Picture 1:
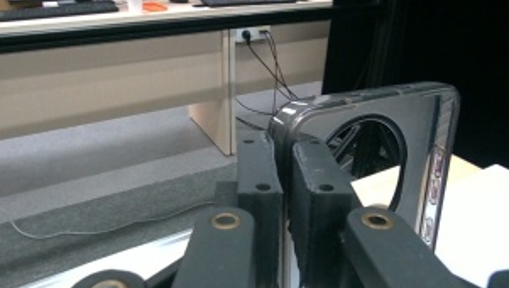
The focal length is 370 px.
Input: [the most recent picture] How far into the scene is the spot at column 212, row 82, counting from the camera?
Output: Around 170 cm.
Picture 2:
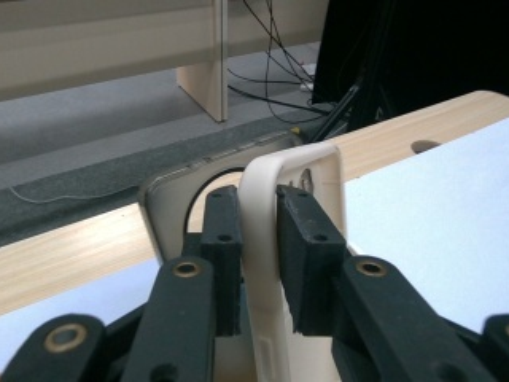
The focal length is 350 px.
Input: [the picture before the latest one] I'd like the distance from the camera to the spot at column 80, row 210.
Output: Maybe 154 cm.
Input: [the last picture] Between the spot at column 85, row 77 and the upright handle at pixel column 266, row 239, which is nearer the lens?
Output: The upright handle at pixel column 266, row 239 is the nearer one.
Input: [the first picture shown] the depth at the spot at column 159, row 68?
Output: The spot at column 159, row 68 sits about 156 cm away.
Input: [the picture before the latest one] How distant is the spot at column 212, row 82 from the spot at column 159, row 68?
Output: Just about 25 cm.
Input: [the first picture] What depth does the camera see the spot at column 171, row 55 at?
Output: I'd estimate 155 cm.
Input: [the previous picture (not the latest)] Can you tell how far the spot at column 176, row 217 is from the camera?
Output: The depth is 151 cm.
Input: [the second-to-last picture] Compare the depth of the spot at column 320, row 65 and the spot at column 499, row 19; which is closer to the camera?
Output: The spot at column 499, row 19 is nearer the lens.
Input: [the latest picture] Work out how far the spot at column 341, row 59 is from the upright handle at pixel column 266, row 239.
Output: Best guess: 152 cm.
